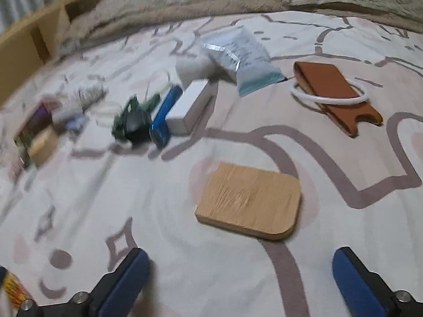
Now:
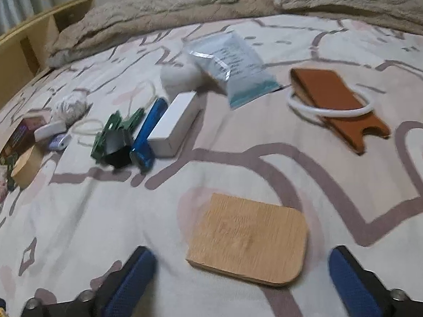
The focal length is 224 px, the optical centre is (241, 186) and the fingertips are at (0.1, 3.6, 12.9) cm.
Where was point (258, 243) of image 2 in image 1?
[257, 201]
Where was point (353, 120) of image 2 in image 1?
[348, 108]
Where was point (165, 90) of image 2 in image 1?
[180, 78]
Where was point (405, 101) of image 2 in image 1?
[400, 94]
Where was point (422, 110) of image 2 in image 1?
[416, 103]
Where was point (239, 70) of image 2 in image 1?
[247, 62]
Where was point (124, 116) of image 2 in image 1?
[141, 100]
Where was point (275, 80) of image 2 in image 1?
[280, 72]
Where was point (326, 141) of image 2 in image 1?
[323, 125]
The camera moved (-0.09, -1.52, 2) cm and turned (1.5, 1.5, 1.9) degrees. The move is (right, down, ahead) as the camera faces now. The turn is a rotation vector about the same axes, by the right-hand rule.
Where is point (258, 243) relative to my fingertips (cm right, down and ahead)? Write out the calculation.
Match in image 1: (257, 201)
Lens distortion: small
Corrected for the turn = (257, 201) rotated by (-1.5, -1.5, -1.9) degrees = (252, 206)
Shift in y = 206 - 243 = -37 px
Pixels from centre = 206 - 186 = 20 px
Depth = (focal length * move down - pixels from centre * move ahead) / shift = (224 * (-1.52) - 20 * 2) / (-37) = (-340.48 - 40) / (-37) = -380.48 / (-37) = 10.3 cm
Right of the camera = (x - centre x) * depth / focal length = (258 - 241) * 10.3 / 224 = 0.8 cm
Down from the camera = (y - centre y) * depth / focal length = (243 - 186) * 10.3 / 224 = 2.6 cm
From the fingertips = (right, down, depth) - fingertips = (0.8, 2.6, 10.3) - (0.1, 3.6, 12.9) = (0.7, -1.0, -2.6) cm
If I closed now, would that point be between the fingertips? maybe
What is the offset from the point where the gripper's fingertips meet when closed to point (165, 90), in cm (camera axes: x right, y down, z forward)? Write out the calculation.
Match in image 1: (180, 78)
Lens distortion: too large to triangulate
Depth by eye ~ 20.7 cm
Right of the camera ~ -7.8 cm
Down from the camera ~ -10.0 cm
From the fingertips = (right, down, depth) - fingertips = (-7.8, -10.0, 20.7) - (0.1, 3.6, 12.9) = (-7.9, -13.6, 7.8) cm
If I closed now, would that point be between the fingertips? no
